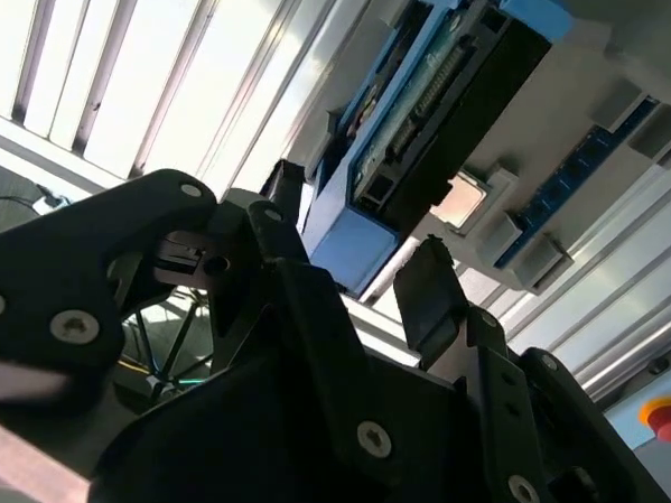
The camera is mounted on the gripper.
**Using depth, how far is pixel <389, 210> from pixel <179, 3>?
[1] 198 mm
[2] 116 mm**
[1] 198 mm

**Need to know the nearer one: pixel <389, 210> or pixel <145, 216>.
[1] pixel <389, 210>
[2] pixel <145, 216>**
[2] pixel <145, 216>

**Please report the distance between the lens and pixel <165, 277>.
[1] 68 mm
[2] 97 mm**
[2] 97 mm

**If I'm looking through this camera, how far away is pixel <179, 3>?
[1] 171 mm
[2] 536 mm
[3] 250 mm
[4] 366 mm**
[3] 250 mm

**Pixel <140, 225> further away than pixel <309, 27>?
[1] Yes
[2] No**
[2] No

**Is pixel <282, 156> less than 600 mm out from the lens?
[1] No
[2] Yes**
[2] Yes

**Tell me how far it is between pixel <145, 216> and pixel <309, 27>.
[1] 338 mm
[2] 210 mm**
[2] 210 mm

